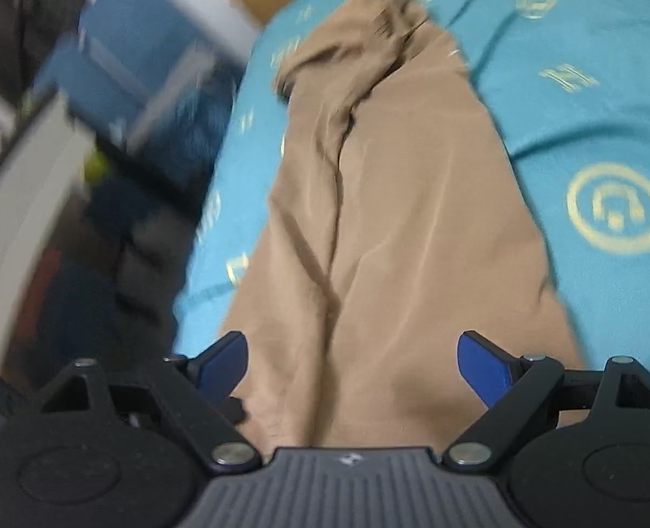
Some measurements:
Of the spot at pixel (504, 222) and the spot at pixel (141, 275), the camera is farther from the spot at pixel (141, 275).
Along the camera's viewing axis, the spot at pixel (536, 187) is twenty-seven centimetres out.
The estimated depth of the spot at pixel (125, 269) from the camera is one hundred eighty-five centimetres.
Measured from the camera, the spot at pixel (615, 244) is twenty-one centimetres away.
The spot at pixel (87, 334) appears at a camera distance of one hundred sixteen centimetres.
